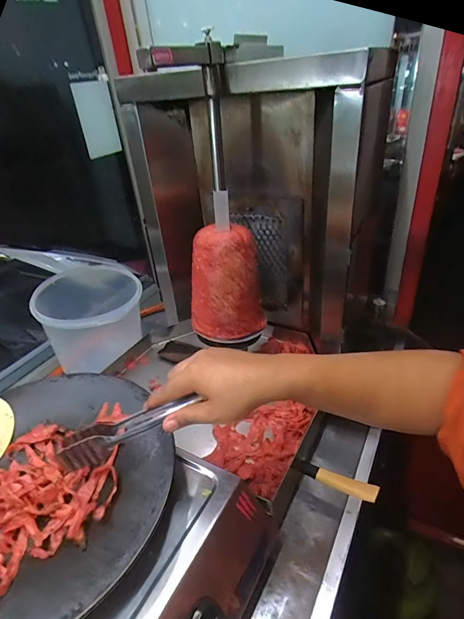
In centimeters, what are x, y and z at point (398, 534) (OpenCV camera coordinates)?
(49.7, 67.3, 111.4)

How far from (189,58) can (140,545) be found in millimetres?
592

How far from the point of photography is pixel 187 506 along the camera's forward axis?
442 millimetres

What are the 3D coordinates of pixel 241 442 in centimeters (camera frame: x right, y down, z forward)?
(1.5, 21.1, 59.2)

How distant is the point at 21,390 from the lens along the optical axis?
56.3cm

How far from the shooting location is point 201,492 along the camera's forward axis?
17.93 inches

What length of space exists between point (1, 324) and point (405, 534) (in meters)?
2.33

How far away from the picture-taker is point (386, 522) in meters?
1.12

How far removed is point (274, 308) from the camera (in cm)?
78.3

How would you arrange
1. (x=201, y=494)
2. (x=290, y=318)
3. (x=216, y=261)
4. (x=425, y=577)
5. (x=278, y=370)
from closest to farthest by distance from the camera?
(x=278, y=370) → (x=201, y=494) → (x=216, y=261) → (x=290, y=318) → (x=425, y=577)

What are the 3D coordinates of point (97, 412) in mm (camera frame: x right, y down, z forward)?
(-191, 147, 529)

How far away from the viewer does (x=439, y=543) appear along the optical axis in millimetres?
1081

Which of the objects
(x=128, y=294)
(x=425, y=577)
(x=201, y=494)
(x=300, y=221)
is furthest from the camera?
(x=425, y=577)

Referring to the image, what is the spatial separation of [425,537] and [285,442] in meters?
0.84

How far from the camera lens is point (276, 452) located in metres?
0.56

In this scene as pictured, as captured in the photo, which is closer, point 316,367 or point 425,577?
point 316,367

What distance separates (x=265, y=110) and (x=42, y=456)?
58.6cm

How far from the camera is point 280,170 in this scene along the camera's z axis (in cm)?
61.8

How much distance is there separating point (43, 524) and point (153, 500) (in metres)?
0.12

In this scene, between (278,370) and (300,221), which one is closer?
(278,370)

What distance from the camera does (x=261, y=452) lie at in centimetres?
57.5

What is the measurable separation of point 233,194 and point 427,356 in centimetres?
42.8

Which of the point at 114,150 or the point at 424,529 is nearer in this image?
the point at 114,150
